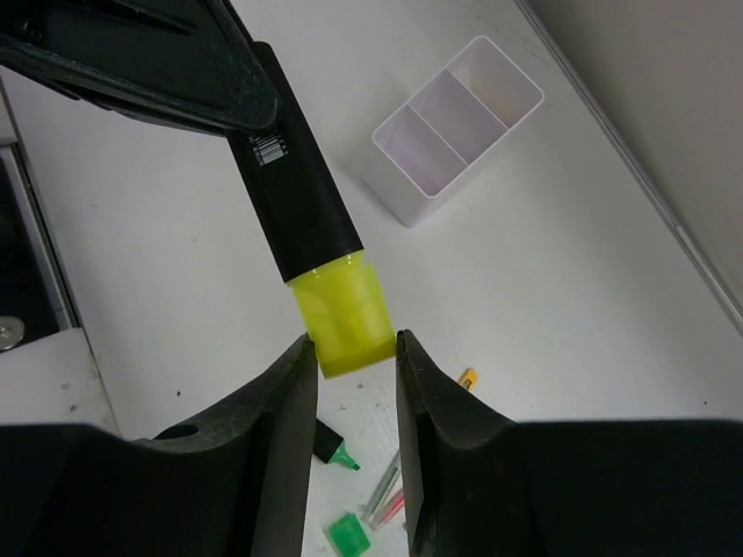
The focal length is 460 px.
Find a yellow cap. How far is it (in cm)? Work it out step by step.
Position in the image: (339, 296)
Opposite edges: (326, 263), (365, 365)
Size in the image = sqrt((365 - 326)^2 + (365 - 263)^2) = 109 px
Actual size ≈ 3.3 cm
Distance from the camera = focal length * actual size / size in the image = 460 * 3.3 / 109 = 13.9 cm
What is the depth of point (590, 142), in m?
0.648
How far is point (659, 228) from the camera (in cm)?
62.3
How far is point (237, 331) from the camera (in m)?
0.439
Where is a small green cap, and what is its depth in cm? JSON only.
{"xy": [346, 534], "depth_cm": 39.2}
